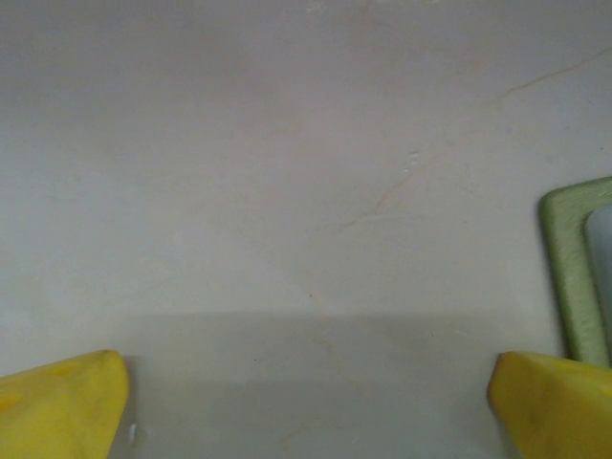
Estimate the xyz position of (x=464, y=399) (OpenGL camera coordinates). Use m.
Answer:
(0.039, -0.042, -0.093)

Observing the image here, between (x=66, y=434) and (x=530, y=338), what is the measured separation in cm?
10.4

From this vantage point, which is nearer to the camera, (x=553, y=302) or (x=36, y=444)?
(x=36, y=444)

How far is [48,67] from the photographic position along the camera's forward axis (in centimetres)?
9.5

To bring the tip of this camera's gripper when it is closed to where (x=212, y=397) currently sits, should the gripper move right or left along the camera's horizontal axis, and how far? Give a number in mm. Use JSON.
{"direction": "left", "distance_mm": 26}

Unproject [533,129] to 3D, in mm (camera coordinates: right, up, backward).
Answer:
(52, 23, -86)

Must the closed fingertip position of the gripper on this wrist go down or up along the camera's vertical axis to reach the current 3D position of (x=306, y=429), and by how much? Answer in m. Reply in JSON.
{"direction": "down", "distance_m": 0.017}

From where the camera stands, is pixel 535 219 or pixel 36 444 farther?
pixel 535 219

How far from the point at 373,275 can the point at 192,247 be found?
46 mm

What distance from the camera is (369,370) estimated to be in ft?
0.308

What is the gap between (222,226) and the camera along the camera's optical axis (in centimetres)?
9.4

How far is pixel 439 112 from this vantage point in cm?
8.8

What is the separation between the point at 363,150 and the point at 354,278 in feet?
0.102

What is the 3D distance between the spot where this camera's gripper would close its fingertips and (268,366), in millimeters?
12

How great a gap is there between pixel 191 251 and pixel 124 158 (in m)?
0.029

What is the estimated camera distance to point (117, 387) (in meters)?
0.091

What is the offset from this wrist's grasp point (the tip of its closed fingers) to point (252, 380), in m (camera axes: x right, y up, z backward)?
(-0.015, -0.004, -0.003)

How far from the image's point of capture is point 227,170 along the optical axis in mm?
93

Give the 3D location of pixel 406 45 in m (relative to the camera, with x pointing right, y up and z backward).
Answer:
(0.023, 0.043, -0.087)

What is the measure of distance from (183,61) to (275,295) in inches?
2.44

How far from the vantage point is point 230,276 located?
95mm

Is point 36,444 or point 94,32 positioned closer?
point 36,444

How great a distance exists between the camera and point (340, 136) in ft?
0.295

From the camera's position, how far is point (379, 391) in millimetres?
94
